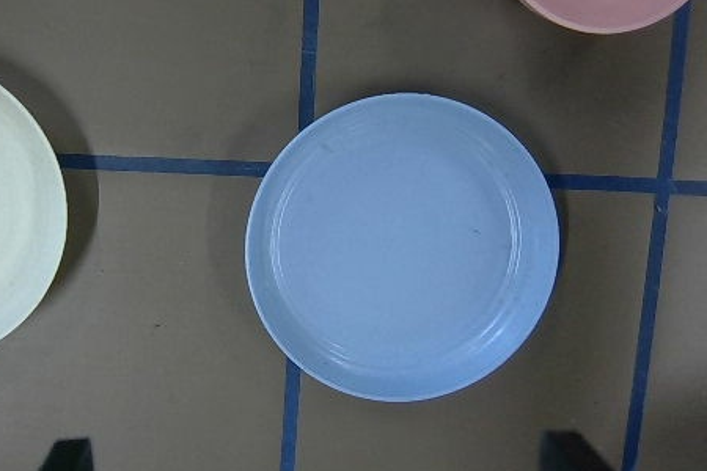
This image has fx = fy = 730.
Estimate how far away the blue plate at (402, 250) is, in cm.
46.7
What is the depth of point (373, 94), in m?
0.480
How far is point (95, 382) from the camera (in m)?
0.503
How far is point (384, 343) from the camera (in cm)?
49.5
